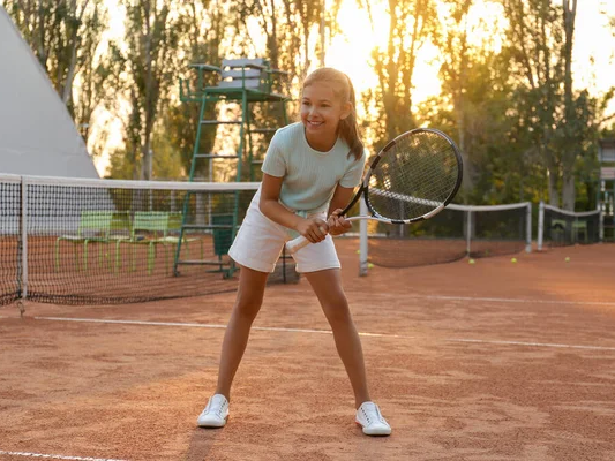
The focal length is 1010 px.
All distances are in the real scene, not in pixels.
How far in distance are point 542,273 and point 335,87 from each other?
10617 millimetres

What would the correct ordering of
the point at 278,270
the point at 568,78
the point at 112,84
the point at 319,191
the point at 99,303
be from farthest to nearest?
the point at 112,84 > the point at 568,78 > the point at 278,270 > the point at 99,303 > the point at 319,191

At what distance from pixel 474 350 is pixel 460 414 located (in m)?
1.86

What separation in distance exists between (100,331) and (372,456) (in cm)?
357

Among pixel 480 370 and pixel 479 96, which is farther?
pixel 479 96

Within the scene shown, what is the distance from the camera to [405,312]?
8061 mm

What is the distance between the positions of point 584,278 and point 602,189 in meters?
16.6

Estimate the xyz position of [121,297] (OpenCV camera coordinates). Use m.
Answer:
(-1.63, 0.59, 8.87)

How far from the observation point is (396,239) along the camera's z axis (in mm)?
25613

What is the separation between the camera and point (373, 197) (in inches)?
172

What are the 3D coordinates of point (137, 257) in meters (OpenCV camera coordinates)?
(-2.61, 0.42, 15.59)

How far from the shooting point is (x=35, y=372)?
4971 mm

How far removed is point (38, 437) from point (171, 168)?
68.7 m

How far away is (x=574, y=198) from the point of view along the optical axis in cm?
2856

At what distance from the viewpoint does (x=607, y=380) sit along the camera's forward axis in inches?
196

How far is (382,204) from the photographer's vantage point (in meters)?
4.35

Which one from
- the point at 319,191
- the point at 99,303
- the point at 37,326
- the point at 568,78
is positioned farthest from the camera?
the point at 568,78

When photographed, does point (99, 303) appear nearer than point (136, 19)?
Yes

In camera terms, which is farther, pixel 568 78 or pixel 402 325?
pixel 568 78

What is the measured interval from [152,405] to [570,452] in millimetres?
1719

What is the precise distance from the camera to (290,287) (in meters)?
10.4

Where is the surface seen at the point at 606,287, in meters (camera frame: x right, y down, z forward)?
(3.35, 0.64, 11.26)

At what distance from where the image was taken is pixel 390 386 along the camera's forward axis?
4.75m
